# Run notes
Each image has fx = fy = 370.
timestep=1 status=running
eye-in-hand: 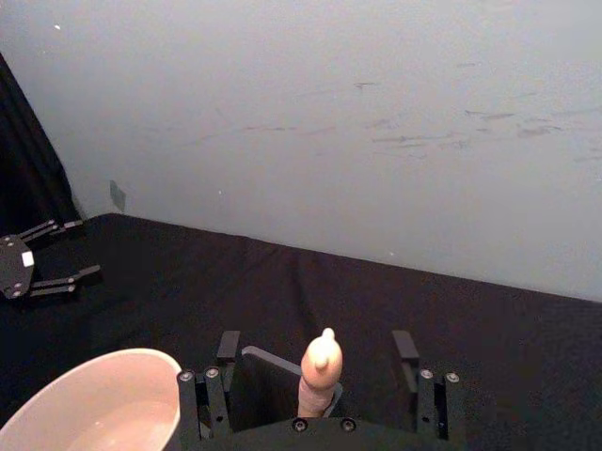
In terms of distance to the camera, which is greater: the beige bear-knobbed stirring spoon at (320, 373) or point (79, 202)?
point (79, 202)

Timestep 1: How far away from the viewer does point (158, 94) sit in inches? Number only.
22.5

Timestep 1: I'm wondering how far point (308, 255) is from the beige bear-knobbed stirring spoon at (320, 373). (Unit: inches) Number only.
14.4

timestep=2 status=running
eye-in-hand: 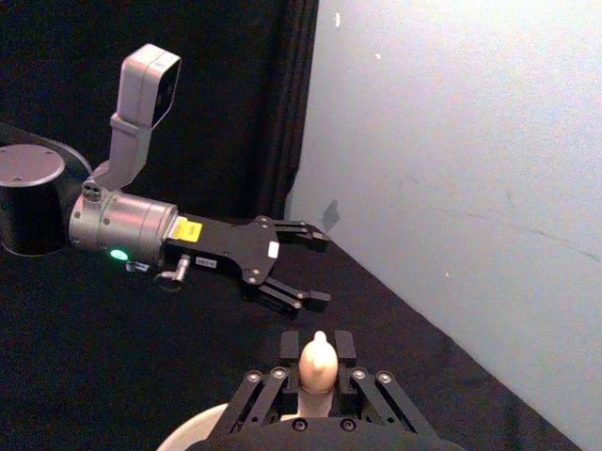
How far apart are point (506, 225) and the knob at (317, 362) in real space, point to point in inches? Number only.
15.1

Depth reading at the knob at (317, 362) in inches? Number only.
5.6

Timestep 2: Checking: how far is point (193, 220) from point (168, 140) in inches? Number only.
24.2

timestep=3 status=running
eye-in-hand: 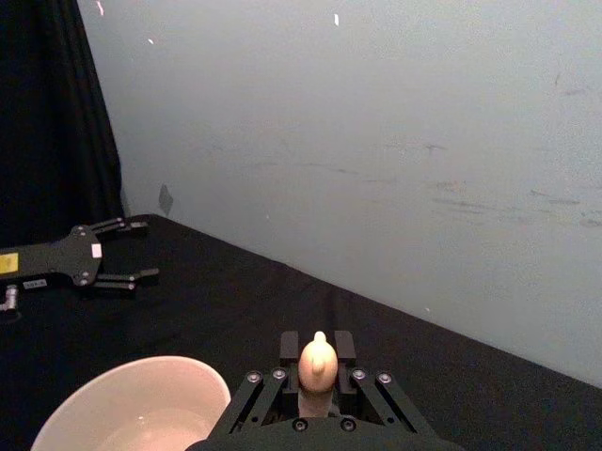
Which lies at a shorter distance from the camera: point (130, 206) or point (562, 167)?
point (562, 167)

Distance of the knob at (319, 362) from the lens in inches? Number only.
5.6

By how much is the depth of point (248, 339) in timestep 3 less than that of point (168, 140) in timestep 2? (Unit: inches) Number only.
16.7

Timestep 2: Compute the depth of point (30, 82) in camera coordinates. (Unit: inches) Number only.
29.0

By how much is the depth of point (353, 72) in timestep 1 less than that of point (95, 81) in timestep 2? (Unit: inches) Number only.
15.4

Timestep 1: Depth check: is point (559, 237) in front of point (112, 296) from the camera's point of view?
yep

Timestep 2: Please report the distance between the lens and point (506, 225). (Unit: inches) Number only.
17.2

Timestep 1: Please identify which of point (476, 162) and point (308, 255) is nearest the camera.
point (476, 162)

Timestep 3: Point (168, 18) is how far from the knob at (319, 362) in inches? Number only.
27.2

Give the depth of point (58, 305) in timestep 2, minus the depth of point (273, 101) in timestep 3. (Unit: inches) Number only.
-4.9

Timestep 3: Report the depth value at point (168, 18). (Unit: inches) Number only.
25.3

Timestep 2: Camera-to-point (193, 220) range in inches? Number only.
13.3

